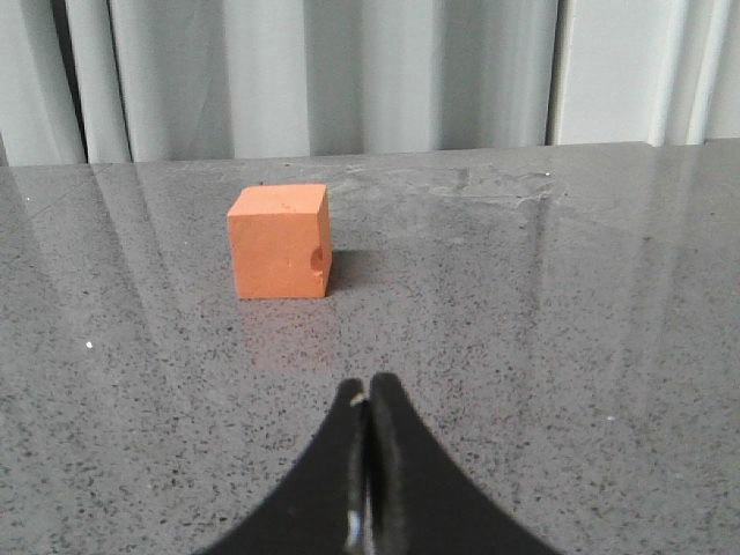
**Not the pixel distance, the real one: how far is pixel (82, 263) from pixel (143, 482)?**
265 mm

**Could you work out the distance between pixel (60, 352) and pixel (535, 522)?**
278 mm

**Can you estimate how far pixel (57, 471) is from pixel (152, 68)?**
554 mm

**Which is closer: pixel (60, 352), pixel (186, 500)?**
pixel (186, 500)

